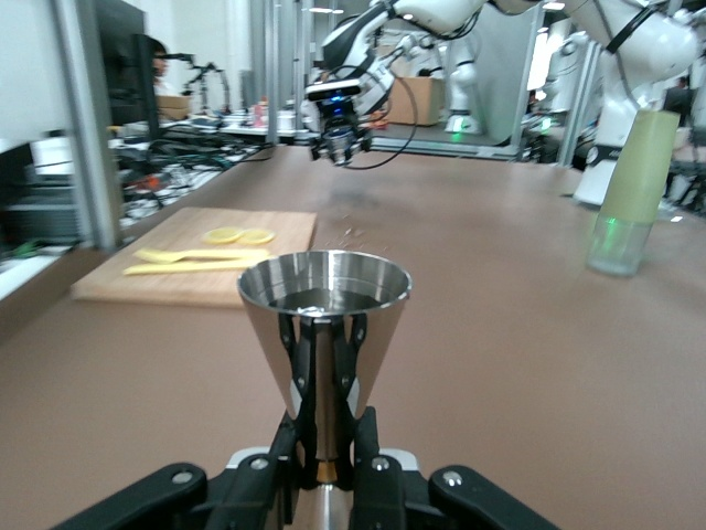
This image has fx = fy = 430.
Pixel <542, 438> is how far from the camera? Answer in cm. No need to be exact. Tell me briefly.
The z-distance from the camera to pixel <542, 438> is 32 centimetres.
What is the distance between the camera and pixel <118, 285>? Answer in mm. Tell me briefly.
Pixel <118, 285> has a depth from the camera of 468 millimetres.
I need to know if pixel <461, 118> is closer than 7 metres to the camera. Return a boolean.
true
